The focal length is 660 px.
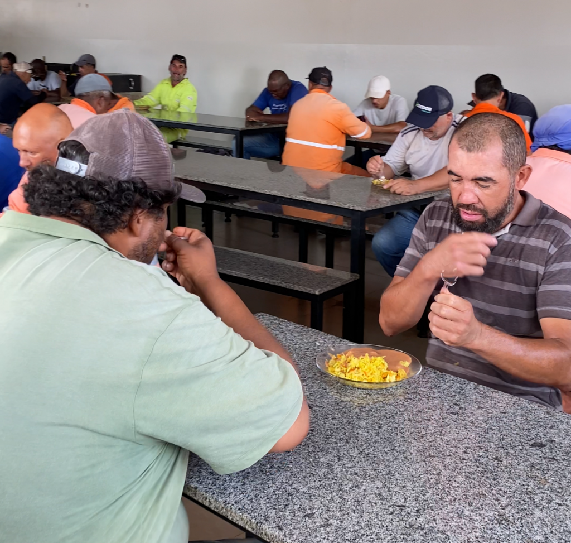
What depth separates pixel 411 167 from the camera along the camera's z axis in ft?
13.7

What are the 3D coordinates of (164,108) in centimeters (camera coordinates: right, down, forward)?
(-139, -187, 754)

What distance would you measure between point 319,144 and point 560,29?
9.27ft

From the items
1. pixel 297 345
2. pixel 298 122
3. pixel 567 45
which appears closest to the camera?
pixel 297 345

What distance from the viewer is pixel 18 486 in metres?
0.89

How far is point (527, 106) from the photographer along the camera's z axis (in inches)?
218

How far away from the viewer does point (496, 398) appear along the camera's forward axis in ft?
4.45

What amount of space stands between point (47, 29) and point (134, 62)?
254 centimetres

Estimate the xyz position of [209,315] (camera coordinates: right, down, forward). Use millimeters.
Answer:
(-112, 65, 967)

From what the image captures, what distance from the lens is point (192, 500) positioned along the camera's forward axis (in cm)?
109

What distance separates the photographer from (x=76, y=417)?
0.89 metres

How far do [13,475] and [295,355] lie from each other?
0.77m

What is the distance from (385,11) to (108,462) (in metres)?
6.89

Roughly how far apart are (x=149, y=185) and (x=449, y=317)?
0.73 metres

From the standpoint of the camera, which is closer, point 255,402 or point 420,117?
point 255,402

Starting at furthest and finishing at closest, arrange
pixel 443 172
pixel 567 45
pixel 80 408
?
pixel 567 45 → pixel 443 172 → pixel 80 408

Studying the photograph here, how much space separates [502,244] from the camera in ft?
5.98

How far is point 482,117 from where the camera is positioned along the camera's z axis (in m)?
1.86

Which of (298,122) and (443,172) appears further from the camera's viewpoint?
(298,122)

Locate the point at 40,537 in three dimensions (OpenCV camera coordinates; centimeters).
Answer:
(-34, 37, 92)

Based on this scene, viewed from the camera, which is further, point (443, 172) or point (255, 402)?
point (443, 172)

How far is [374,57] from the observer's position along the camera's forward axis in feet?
23.6

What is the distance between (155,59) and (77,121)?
6482mm
